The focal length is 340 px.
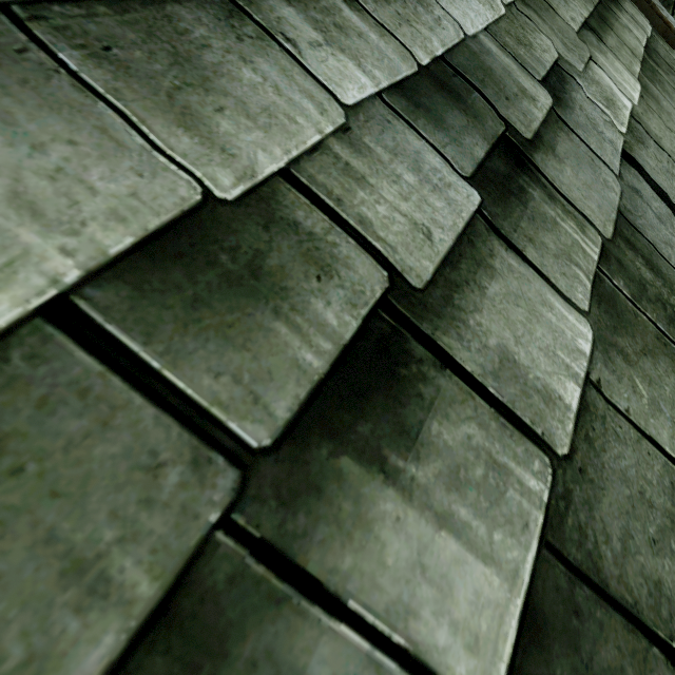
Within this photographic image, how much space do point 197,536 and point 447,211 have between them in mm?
1305

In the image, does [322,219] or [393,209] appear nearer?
[322,219]

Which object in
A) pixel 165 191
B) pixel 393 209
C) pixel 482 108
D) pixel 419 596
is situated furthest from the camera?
pixel 482 108

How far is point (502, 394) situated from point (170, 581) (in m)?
1.02

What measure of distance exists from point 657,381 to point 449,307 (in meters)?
1.22

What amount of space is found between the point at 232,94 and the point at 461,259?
955mm

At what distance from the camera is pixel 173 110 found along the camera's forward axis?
37.7 inches

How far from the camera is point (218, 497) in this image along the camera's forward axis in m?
0.68

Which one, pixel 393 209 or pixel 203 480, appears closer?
pixel 203 480

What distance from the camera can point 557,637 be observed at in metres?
0.90

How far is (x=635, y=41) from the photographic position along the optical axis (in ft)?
13.0

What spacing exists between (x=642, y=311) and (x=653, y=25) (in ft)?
20.4

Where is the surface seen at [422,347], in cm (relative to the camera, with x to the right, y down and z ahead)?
(26, 3, 105)

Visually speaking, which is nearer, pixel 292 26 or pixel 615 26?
pixel 292 26

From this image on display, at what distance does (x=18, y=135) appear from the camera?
2.49ft

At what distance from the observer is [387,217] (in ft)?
3.84

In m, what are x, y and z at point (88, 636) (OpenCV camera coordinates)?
(-0.40, 0.48, 0.54)

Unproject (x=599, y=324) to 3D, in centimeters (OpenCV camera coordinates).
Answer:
(120, -6, 154)

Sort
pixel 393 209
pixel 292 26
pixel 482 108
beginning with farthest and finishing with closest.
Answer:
pixel 482 108, pixel 292 26, pixel 393 209

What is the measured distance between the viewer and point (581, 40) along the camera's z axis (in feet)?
9.91

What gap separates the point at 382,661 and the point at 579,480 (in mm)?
869

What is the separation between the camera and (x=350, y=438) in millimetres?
850

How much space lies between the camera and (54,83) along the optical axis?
84cm
